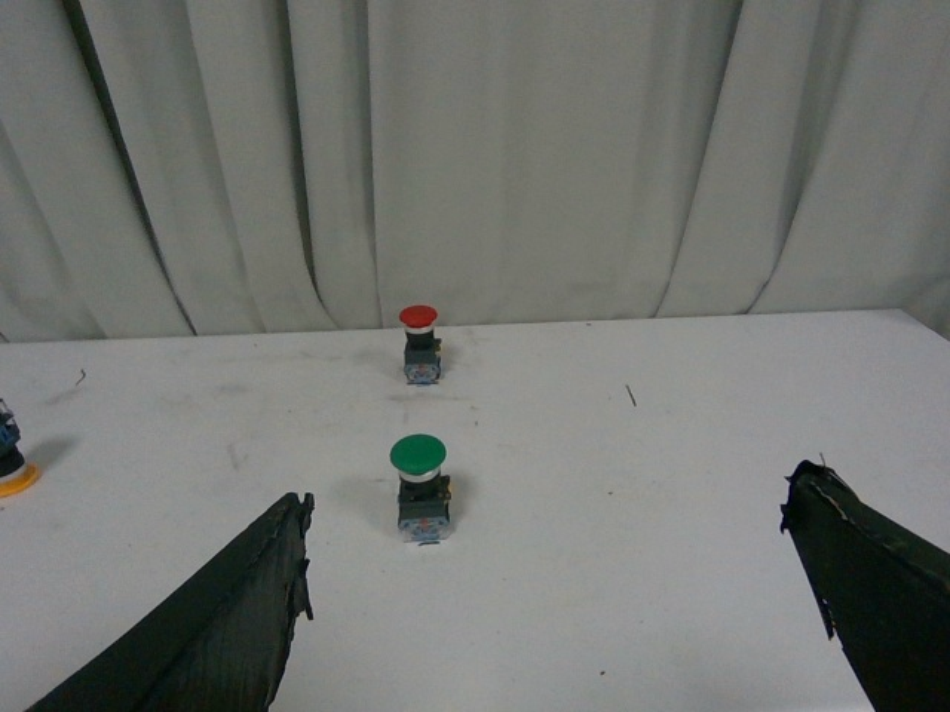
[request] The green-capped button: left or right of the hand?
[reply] left
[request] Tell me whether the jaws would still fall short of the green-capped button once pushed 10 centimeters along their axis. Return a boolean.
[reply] True
